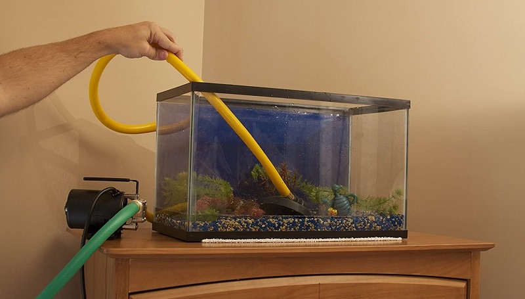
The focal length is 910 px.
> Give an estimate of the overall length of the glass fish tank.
Roughly 0.51 m.
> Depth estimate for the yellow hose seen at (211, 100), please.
Roughly 1.79 m.
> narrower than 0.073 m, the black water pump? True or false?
False.
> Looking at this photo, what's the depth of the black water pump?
Roughly 1.76 m.
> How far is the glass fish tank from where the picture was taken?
Roughly 1.85 m.
